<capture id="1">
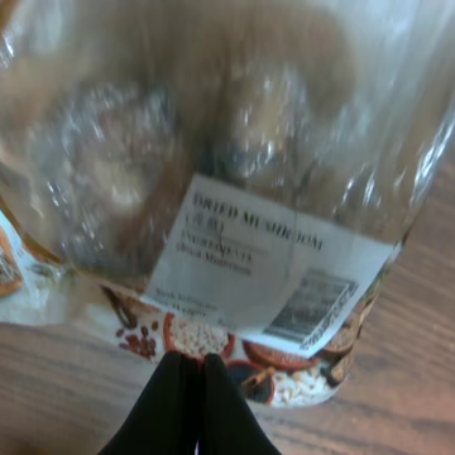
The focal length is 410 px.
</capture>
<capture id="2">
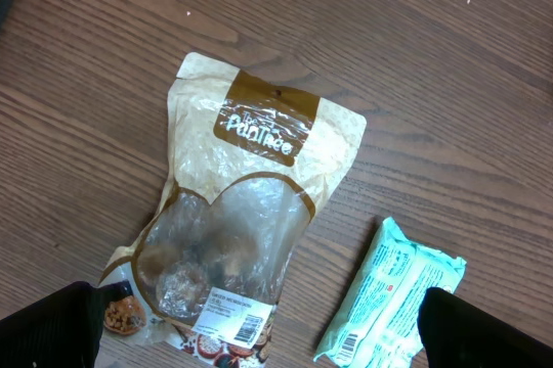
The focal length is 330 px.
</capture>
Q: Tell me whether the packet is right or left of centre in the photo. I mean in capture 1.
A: left
